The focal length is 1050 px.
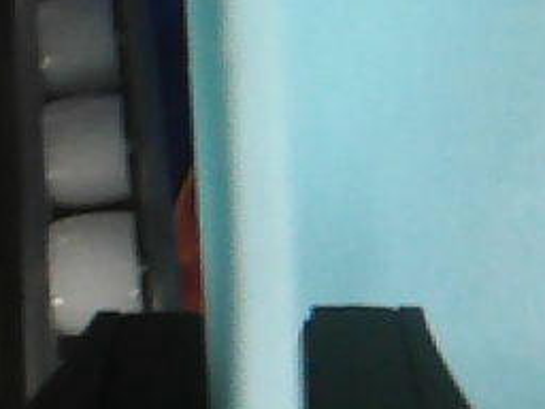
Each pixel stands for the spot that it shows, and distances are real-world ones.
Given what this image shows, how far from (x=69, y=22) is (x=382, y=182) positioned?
15.4 centimetres

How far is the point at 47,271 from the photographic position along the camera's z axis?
0.964 feet

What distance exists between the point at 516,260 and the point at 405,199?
0.02 m

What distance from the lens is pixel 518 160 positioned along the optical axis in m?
0.20

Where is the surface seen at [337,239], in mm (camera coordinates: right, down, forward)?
(12, 7, 202)

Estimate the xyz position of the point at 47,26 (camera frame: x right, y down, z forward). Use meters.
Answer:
(-0.069, -0.054, 0.319)

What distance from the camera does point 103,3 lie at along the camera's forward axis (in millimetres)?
324

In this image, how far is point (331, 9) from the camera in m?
0.20

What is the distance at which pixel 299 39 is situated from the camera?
201mm

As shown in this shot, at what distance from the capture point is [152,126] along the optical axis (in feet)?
1.02

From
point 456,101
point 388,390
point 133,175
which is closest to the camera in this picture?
point 388,390

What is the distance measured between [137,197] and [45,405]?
211mm

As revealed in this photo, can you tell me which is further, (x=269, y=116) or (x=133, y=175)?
(x=133, y=175)

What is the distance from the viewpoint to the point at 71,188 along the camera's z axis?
30.1cm

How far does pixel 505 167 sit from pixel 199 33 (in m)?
0.11

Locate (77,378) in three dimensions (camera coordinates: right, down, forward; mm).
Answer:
(-18, 15, 97)

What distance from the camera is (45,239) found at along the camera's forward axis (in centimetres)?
29.6

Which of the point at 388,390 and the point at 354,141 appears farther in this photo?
the point at 354,141

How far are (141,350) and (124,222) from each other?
0.20m

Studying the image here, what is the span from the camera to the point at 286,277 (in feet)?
0.31

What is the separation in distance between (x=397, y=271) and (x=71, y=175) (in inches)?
5.13

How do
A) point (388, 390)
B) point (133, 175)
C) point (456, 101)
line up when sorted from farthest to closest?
point (133, 175)
point (456, 101)
point (388, 390)
